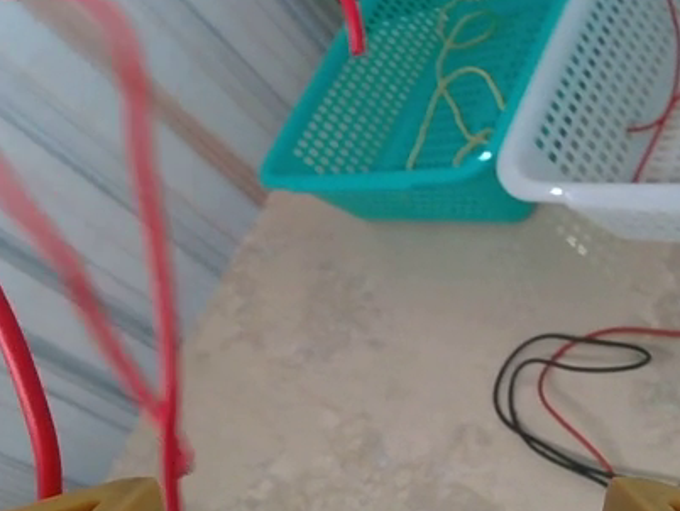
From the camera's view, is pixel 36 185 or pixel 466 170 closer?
pixel 466 170

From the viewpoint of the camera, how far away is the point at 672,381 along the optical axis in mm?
379

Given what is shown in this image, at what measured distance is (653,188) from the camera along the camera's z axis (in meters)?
0.333

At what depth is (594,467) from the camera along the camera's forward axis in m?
0.381

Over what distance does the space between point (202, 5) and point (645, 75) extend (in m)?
0.531

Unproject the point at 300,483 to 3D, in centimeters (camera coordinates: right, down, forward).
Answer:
(-3.1, 17.8, 52.0)

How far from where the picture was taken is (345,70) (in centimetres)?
66.7

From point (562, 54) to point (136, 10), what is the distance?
506mm

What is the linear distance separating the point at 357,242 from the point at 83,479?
0.412m

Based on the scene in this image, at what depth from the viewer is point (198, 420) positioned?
25.50 inches

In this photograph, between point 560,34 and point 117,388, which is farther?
point 117,388

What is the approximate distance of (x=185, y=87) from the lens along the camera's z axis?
80.2cm

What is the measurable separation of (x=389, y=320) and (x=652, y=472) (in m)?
0.249

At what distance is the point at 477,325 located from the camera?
0.495 m

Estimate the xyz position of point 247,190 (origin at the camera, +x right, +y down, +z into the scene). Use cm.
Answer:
(-11.7, -8.3, 86.7)

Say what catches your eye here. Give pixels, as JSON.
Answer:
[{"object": "black cable", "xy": [560, 364]}]

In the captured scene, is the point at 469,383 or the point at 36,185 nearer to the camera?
the point at 469,383

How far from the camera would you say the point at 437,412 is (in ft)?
1.556
